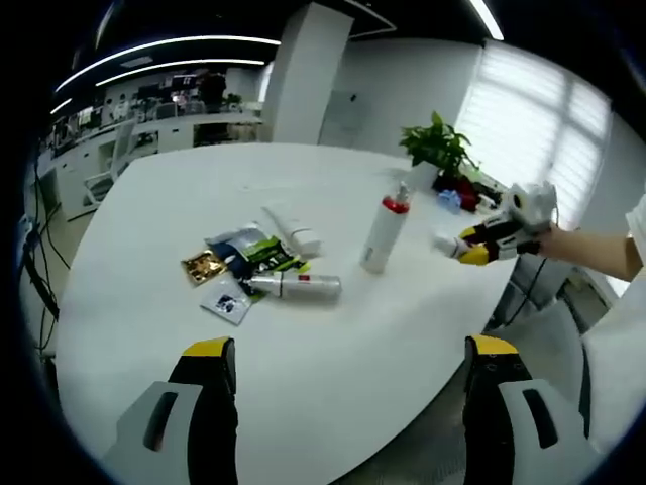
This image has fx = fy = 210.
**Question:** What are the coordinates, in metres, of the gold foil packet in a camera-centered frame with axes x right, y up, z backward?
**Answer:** -0.212, -0.025, -0.278

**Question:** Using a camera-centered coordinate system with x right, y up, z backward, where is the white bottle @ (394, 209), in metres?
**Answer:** 0.074, 0.057, -0.302

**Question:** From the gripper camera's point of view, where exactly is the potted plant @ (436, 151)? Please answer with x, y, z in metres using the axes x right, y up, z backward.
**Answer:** 0.410, 0.430, -0.809

